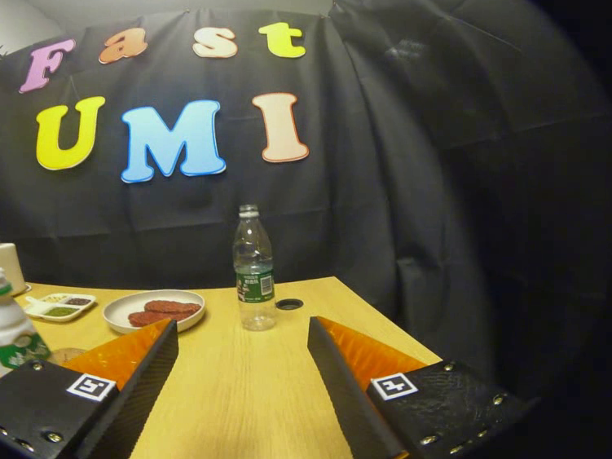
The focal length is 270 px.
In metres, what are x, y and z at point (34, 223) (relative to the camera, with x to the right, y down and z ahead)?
(-0.954, -0.009, 0.584)

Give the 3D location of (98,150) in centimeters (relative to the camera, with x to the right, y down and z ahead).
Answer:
(-69.0, -31.1, 66.6)

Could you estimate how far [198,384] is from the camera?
0.25 metres

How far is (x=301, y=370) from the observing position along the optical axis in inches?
11.41

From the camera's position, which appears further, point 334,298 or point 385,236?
point 385,236

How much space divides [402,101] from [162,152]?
2.706 feet

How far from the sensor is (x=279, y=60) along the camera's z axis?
2.848ft

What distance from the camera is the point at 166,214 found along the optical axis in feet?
2.46

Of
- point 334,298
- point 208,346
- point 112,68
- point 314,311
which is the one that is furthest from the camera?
point 112,68

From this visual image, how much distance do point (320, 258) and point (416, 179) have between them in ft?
1.41

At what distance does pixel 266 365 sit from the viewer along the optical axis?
0.30 meters

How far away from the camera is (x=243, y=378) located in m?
0.27

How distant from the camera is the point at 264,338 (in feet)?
1.26

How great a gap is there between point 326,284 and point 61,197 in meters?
0.92

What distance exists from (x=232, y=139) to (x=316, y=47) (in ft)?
2.11

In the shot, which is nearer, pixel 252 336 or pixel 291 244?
pixel 252 336

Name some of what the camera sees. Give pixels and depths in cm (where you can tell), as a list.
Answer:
- wooden table (241, 412): 20.3 cm
- clear plastic bottle (255, 269)
- small divided tray (58, 308): 35.7 cm
- white bottle (0, 322)
- white plate (126, 304): 44.4 cm

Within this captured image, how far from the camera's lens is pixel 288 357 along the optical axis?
325 millimetres
